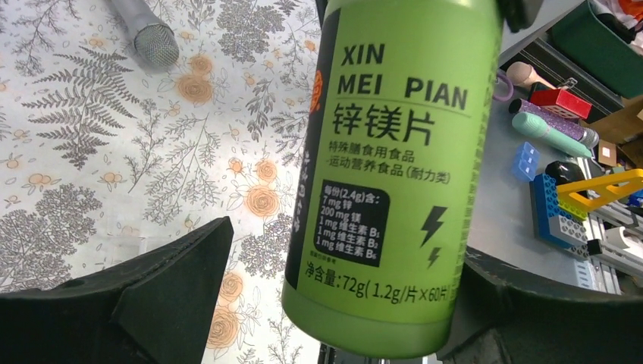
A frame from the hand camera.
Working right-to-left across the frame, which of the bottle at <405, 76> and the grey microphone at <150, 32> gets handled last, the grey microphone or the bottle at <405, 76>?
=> The grey microphone
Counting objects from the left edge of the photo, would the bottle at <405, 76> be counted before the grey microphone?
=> No
